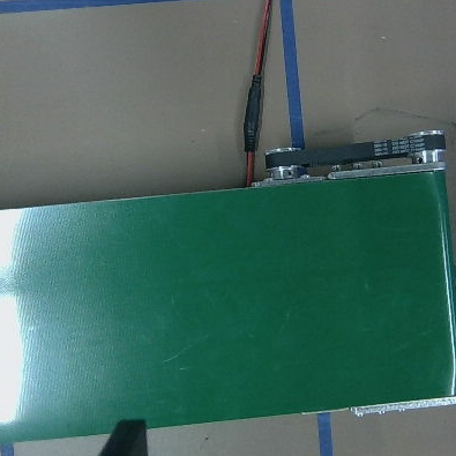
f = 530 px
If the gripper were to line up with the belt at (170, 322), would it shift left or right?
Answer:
left
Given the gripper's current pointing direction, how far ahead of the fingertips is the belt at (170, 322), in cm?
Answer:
18.7
